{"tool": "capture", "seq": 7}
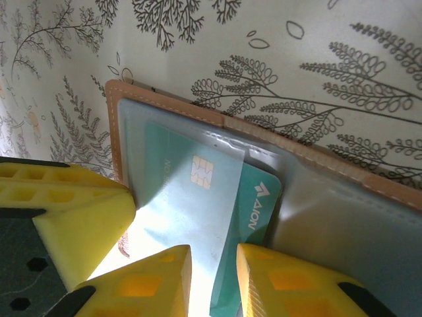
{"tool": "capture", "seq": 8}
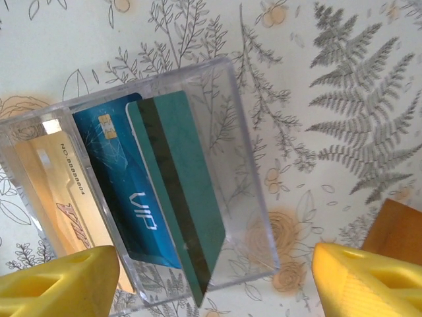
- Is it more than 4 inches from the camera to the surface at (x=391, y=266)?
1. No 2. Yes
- 1
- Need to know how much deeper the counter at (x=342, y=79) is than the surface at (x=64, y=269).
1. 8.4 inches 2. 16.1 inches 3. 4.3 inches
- 3
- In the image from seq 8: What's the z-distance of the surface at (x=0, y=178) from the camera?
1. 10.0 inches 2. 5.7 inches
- 2
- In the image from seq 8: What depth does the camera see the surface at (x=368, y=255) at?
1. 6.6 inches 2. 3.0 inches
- 2
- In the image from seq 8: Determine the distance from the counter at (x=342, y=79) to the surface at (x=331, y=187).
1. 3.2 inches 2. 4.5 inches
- 1
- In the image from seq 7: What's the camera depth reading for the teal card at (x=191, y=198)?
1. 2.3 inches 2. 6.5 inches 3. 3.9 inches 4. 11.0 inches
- 3
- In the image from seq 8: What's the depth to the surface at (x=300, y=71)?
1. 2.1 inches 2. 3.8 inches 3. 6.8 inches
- 3
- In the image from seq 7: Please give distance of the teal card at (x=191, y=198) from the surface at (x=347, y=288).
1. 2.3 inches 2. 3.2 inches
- 1
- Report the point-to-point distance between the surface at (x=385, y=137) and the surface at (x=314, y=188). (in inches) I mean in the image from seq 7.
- 0.8 inches
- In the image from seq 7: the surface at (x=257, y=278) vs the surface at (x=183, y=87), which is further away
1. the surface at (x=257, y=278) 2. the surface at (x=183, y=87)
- 2
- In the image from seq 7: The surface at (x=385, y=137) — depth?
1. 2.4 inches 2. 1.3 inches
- 1
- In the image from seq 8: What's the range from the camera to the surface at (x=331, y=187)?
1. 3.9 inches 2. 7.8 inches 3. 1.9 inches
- 2
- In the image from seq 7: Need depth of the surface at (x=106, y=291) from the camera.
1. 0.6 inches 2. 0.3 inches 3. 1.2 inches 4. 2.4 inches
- 4
